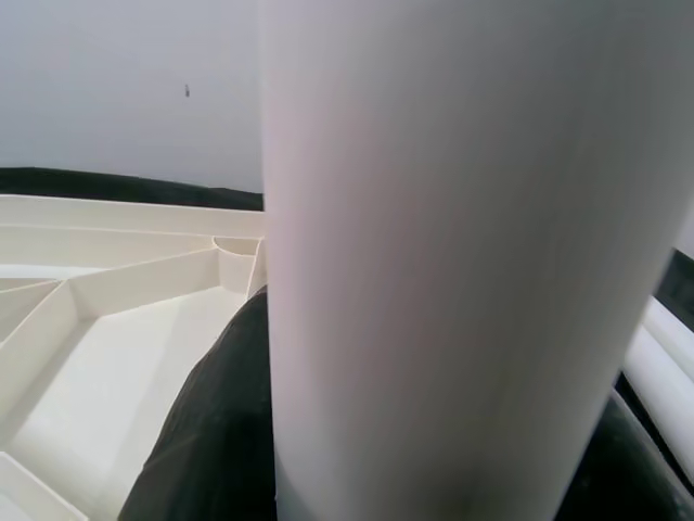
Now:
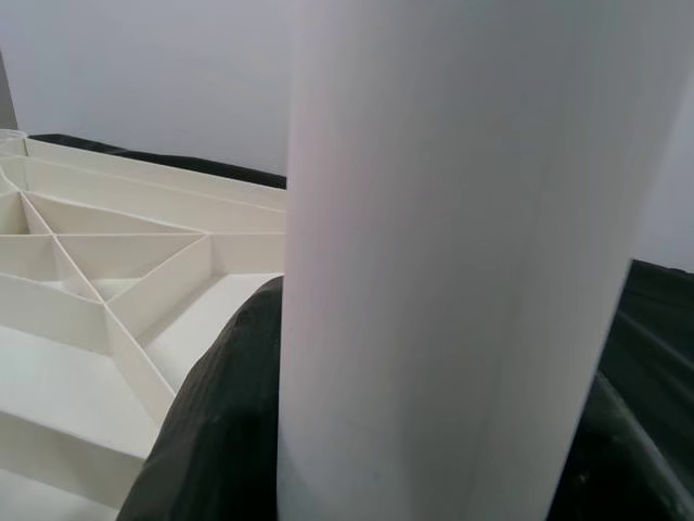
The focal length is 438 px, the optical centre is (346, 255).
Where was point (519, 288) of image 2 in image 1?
out of view
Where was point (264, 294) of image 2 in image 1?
on the gripper
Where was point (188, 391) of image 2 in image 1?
on the gripper
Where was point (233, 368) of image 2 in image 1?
on the gripper
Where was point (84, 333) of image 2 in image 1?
out of view
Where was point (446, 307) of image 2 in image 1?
out of view
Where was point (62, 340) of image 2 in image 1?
out of view
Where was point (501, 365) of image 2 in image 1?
out of view
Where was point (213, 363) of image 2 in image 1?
on the gripper
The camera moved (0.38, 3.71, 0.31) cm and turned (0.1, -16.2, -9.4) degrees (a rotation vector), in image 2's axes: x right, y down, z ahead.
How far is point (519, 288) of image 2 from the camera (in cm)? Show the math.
Match in image 1: out of view, so can't triangulate
Depth ≈ 5.1 cm
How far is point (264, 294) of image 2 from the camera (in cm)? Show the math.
Match in image 1: it moves with the camera, so can't triangulate
Depth ≈ 7.3 cm
